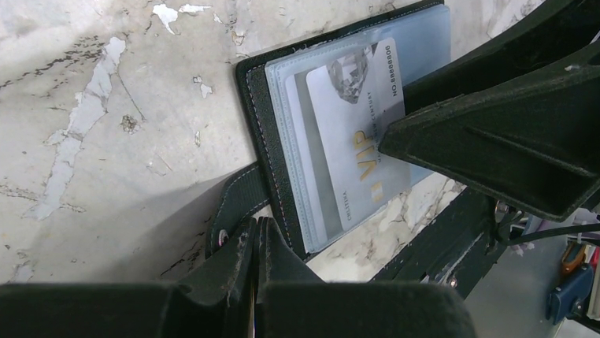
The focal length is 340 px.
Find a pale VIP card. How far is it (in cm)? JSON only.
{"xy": [355, 87], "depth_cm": 16.0}
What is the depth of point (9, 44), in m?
0.09
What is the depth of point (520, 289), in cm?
46.6
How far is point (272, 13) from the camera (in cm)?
13.9
